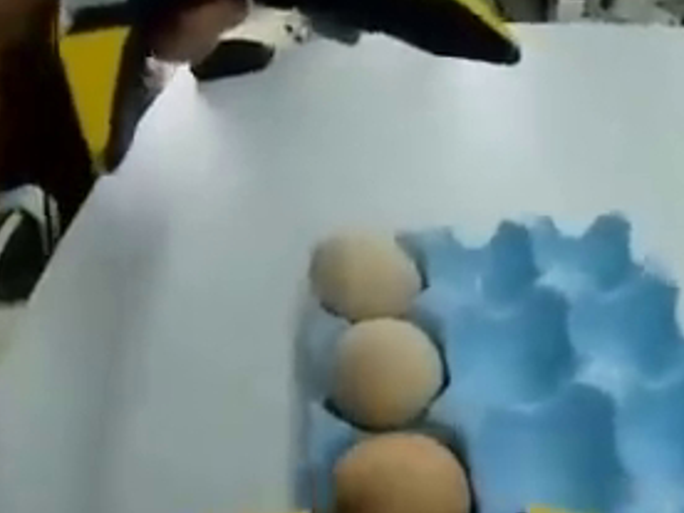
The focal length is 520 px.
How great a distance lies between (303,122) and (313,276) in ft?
0.805

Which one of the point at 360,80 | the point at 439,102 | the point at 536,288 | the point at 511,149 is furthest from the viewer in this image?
the point at 360,80

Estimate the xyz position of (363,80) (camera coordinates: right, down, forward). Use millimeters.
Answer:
(17, -165, 470)

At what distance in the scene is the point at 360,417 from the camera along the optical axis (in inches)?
6.04

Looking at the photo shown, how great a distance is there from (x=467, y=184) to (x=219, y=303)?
0.162 metres

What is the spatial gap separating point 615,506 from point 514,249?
0.405 ft

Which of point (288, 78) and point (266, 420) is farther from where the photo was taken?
point (288, 78)

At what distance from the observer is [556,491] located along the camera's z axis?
0.134m

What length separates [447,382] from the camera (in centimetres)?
16.1

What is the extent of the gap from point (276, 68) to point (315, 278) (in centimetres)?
40.8

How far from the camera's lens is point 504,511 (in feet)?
0.409

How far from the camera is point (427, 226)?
11.20 inches

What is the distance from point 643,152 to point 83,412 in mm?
376

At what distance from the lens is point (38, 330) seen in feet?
0.901

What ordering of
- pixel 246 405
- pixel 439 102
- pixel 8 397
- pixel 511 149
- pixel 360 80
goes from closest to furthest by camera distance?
pixel 246 405
pixel 8 397
pixel 511 149
pixel 439 102
pixel 360 80

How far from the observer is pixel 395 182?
0.324 meters

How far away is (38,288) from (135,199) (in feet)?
0.330

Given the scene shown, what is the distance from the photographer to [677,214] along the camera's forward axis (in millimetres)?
258

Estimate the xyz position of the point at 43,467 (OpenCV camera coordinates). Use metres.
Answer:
(-0.144, 0.095, 0.201)

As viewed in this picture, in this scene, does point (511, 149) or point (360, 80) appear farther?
point (360, 80)

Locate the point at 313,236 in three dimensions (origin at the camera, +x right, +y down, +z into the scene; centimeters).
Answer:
(-1.6, -1.1, 29.4)

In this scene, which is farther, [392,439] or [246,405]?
[246,405]

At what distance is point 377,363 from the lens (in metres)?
0.157
